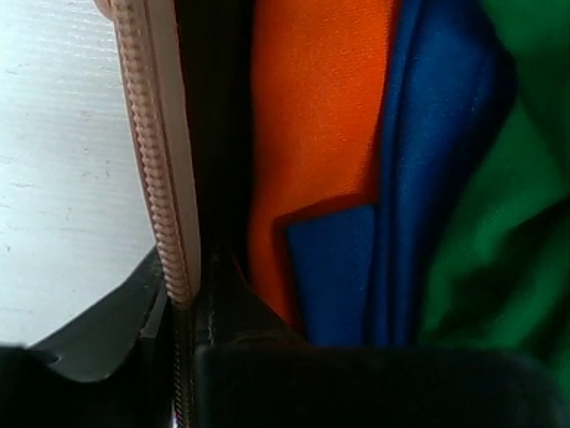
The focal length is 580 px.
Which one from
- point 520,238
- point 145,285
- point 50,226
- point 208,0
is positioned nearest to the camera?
point 145,285

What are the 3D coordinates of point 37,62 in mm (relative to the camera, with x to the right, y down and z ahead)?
(-86, -53, 189)

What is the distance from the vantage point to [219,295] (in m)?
0.103

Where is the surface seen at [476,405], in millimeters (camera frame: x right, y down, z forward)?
(11, 11, 34)

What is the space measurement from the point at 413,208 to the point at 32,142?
0.142m

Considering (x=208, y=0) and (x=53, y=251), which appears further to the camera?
(x=53, y=251)

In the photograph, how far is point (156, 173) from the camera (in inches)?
3.89

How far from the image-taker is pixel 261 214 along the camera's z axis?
0.483ft

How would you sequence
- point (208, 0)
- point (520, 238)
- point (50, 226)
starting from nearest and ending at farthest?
point (520, 238) → point (208, 0) → point (50, 226)

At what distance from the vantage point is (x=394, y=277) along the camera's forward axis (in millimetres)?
144

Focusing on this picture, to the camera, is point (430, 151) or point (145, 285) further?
point (430, 151)

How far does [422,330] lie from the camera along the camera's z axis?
0.144m

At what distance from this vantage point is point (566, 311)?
123 mm

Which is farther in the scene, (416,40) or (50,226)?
(50,226)

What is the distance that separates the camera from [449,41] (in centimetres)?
12.9

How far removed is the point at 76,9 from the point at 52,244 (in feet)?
0.318

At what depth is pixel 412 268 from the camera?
14.3 cm

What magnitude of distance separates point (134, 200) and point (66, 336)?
14.3 centimetres

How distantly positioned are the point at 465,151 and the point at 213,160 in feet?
0.226

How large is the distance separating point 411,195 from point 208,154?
0.060 m

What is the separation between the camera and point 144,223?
22.6cm

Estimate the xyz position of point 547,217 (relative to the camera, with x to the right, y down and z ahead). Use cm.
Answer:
(5.3, 0.1, 12.5)

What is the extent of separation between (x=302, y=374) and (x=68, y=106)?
188mm
